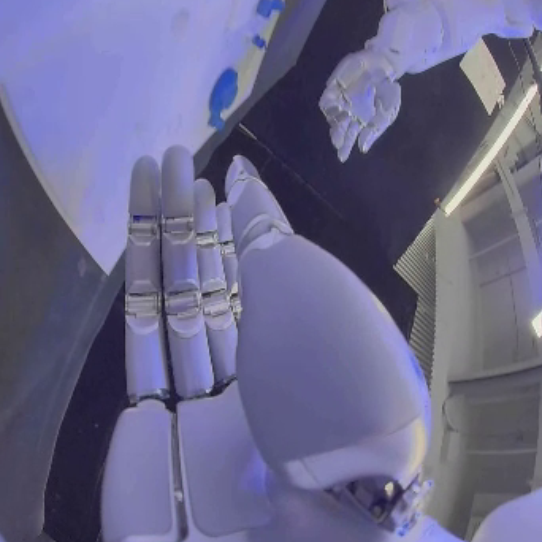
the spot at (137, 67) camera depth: 0.10 meters
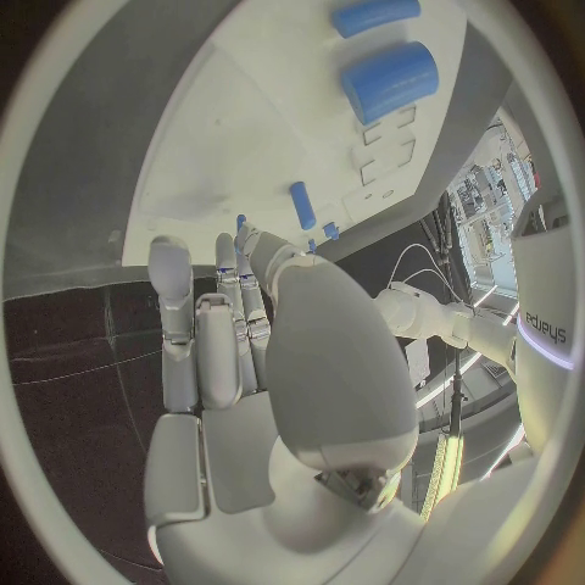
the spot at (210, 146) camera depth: 0.09 meters
